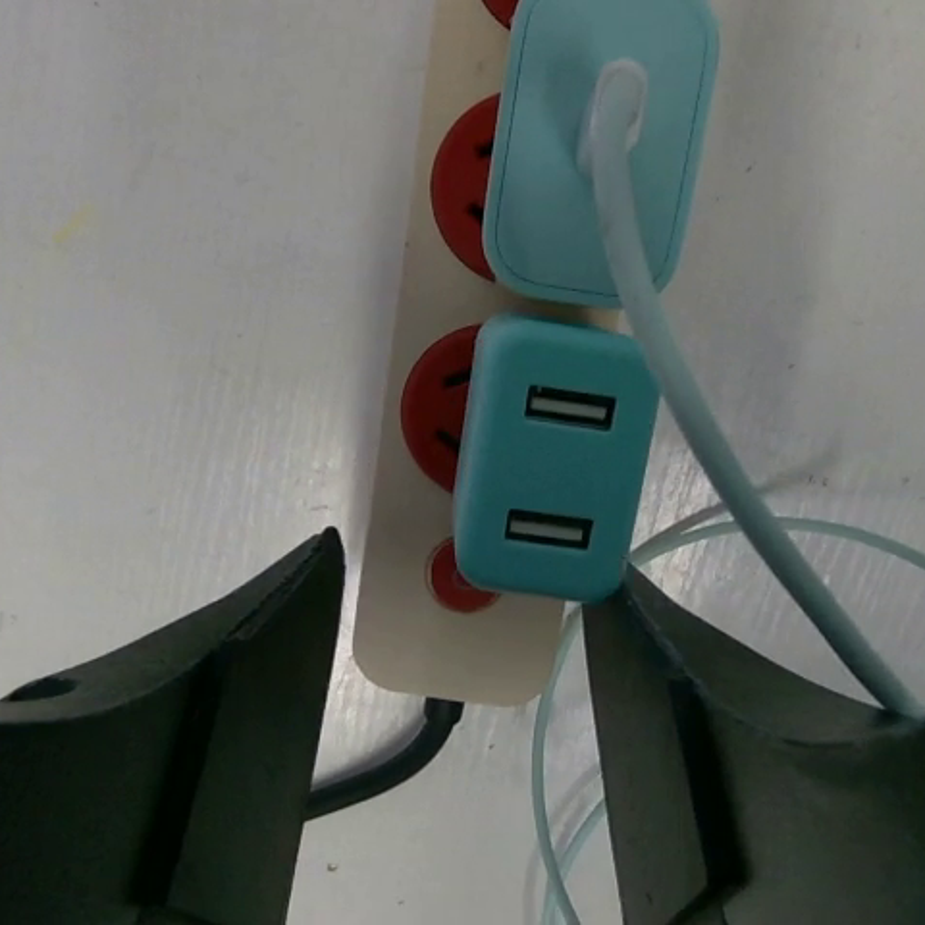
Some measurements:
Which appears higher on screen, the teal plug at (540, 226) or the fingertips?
The teal plug at (540, 226)
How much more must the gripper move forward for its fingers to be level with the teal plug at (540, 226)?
0.8 centimetres
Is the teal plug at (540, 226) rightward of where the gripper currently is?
Yep
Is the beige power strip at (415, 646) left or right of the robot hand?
Left
